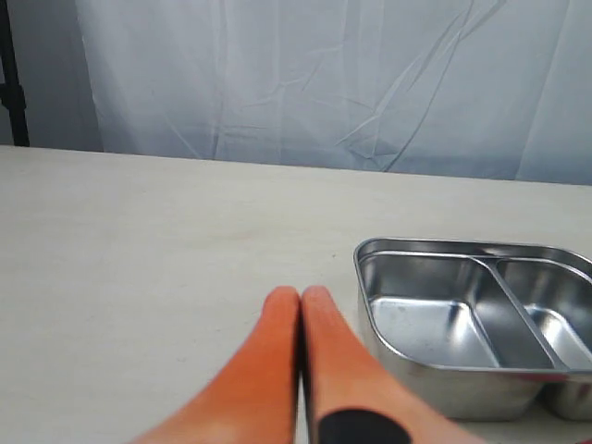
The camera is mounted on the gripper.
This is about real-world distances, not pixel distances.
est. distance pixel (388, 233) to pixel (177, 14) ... 17 inches
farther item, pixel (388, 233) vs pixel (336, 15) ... Pixel (336, 15)
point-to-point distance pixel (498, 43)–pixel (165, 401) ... 24 inches
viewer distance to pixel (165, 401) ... 13 inches
